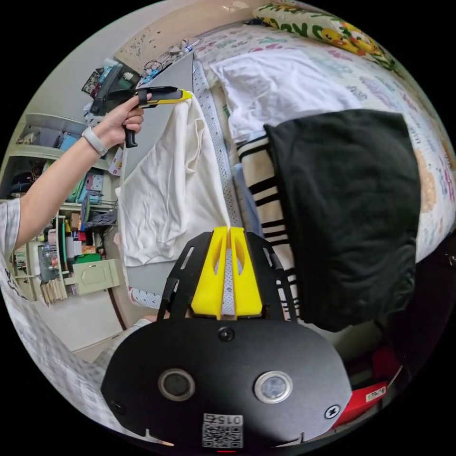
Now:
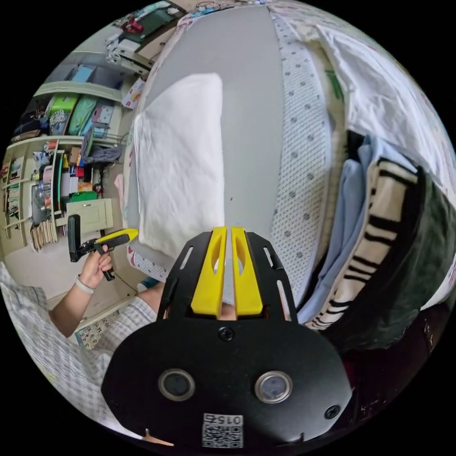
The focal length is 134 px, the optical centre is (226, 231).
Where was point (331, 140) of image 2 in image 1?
[229, 158]
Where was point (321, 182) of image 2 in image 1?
[227, 189]
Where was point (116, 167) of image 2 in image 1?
[113, 229]
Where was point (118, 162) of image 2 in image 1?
[115, 225]
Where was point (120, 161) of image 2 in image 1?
[117, 223]
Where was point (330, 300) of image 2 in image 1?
hidden
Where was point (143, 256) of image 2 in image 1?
[139, 288]
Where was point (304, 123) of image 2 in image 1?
[209, 157]
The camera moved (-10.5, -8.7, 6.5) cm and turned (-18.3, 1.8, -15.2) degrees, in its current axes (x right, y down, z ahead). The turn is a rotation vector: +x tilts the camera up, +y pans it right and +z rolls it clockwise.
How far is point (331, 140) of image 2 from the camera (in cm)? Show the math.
In image 1: (229, 158)
Lens distortion: too large to triangulate
Depth by eye ≈ 13.0 cm
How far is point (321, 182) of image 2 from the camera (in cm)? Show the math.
In image 1: (227, 189)
Lens distortion: too large to triangulate
Depth by eye ≈ 15.1 cm
